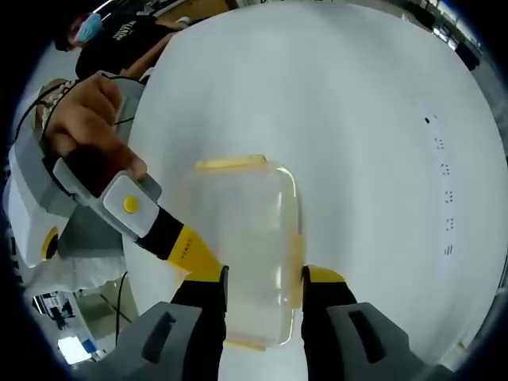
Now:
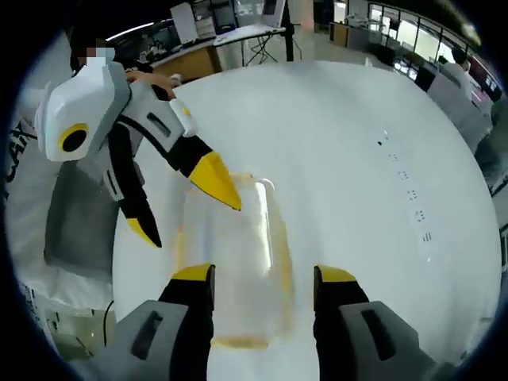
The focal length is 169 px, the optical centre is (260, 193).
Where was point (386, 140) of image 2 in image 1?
[435, 119]
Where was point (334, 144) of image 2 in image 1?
[375, 109]
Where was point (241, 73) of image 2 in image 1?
[259, 11]
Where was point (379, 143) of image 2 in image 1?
[427, 120]
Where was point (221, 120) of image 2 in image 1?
[230, 64]
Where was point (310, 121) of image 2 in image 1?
[347, 72]
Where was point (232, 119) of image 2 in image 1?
[244, 63]
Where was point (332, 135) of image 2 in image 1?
[373, 96]
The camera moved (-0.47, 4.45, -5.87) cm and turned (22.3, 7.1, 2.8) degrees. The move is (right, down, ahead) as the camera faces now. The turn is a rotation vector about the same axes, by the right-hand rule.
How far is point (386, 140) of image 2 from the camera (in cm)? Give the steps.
Match in image 1: (435, 119)
Lens distortion: too large to triangulate
Estimated depth ≈ 27.7 cm
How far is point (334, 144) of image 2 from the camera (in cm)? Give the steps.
Match in image 1: (375, 109)
Lens distortion: too large to triangulate
Estimated depth ≈ 28.3 cm
